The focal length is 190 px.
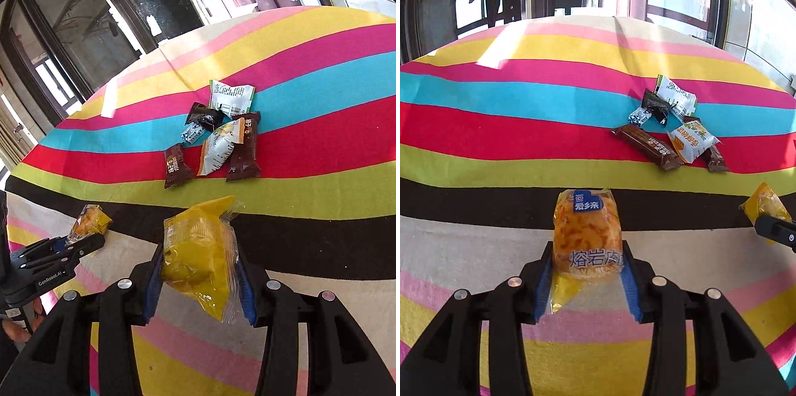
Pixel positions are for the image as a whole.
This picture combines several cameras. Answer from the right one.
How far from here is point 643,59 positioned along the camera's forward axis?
22.4 centimetres

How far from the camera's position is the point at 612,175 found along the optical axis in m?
0.18

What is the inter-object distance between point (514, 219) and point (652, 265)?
113mm

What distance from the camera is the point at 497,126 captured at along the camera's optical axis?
19.8 centimetres

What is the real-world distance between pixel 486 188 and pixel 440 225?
0.06 m

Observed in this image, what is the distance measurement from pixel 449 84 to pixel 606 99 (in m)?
0.25

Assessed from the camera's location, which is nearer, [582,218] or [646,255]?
[582,218]

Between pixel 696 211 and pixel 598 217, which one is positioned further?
pixel 696 211

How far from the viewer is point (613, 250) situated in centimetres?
9.2

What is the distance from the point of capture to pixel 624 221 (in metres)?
0.15

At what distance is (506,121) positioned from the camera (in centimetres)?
20.4

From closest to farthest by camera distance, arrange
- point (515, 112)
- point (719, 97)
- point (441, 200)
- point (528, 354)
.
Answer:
point (528, 354) < point (441, 200) < point (515, 112) < point (719, 97)

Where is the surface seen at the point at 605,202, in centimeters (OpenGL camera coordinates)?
(0.5, -0.3, -10.9)

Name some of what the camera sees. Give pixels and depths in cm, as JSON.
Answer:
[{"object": "brown rectangular chocolate bar wrapper", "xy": [647, 147], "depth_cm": 19.8}, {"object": "blue label", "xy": [587, 201], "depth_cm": 10.7}, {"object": "striped tabletop", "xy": [467, 127], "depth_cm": 18.3}, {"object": "small black wrapped sweet", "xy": [656, 104], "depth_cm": 22.6}]

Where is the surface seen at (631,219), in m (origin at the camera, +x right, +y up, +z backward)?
(0.027, -0.018, -0.151)

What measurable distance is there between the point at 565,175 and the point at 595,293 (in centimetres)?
11.2

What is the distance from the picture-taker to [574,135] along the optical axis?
8.58 inches

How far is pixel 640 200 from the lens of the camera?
16.5cm
